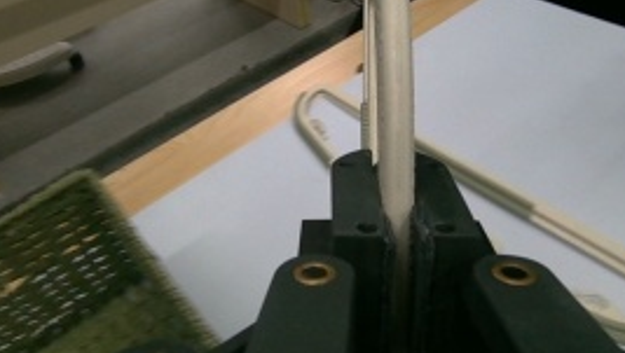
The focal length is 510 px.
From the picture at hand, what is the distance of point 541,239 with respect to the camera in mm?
416

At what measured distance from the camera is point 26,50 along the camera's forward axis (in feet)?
4.407

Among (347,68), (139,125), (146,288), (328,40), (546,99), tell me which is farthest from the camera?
(328,40)

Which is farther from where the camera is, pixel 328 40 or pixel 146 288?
pixel 328 40

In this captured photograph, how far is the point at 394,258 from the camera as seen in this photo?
89 mm

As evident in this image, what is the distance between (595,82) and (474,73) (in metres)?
0.132

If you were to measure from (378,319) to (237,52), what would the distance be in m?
1.819

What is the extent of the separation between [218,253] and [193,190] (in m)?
0.086

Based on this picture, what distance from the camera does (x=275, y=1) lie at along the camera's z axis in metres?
1.930

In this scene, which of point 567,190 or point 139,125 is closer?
point 567,190

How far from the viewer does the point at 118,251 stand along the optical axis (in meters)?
0.408

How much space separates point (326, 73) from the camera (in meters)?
0.644

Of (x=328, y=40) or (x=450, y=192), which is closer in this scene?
(x=450, y=192)

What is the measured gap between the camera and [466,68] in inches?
23.35

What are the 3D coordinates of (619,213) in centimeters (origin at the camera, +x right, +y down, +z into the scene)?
(26.3, 3.2, 42.3)

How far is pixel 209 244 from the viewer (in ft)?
1.491

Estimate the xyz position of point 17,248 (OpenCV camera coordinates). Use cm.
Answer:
(-20.0, 4.9, 35.2)

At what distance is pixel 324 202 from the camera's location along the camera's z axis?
0.474 meters

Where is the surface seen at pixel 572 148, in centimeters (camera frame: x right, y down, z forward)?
(25.4, -2.7, 48.3)

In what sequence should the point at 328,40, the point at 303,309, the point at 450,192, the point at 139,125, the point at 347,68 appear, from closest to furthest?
1. the point at 303,309
2. the point at 450,192
3. the point at 347,68
4. the point at 139,125
5. the point at 328,40

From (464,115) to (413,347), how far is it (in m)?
0.480

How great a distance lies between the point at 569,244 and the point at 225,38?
1.681m

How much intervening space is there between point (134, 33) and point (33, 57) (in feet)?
1.302
